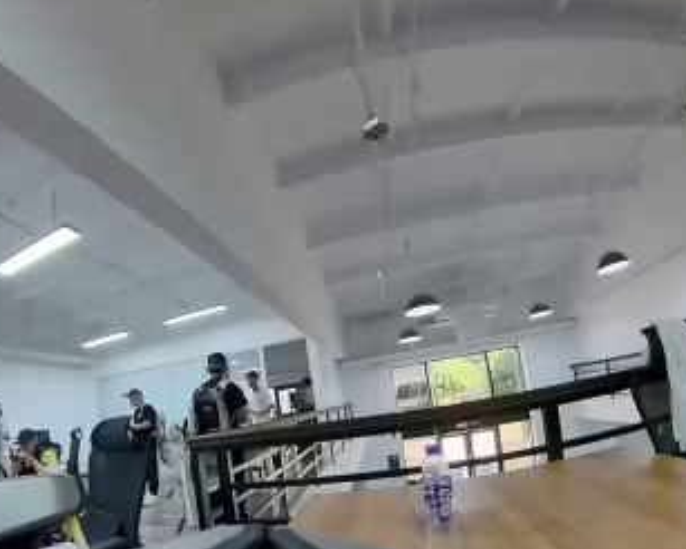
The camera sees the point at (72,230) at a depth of 250.3 cm.
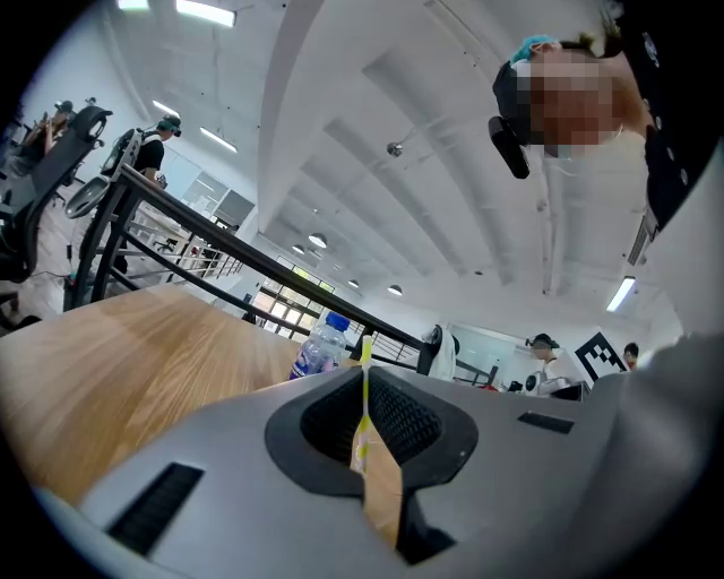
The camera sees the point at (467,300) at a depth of 522.9 cm.
